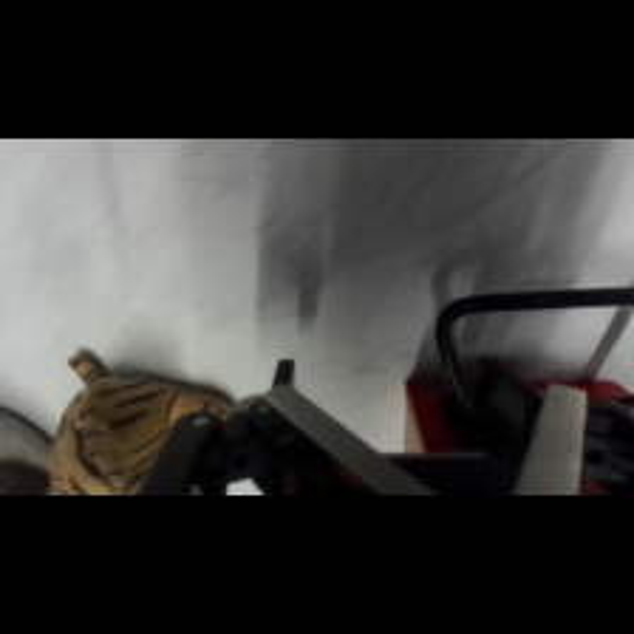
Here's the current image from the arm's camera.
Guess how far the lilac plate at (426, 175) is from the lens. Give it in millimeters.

I can't answer that: there isn't a lilac plate in the photo.

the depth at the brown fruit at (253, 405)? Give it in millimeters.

I don't see any brown fruit in this image.

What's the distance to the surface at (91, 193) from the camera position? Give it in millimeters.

The surface at (91, 193) has a depth from the camera of 172 millimetres.

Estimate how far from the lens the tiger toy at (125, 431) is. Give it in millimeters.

The distance from the camera to the tiger toy at (125, 431) is 187 millimetres.

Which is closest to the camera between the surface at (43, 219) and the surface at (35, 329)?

Between the surface at (43, 219) and the surface at (35, 329), the one closer to the camera is the surface at (43, 219).

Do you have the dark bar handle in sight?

yes

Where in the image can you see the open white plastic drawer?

I don't see any open white plastic drawer in this image.

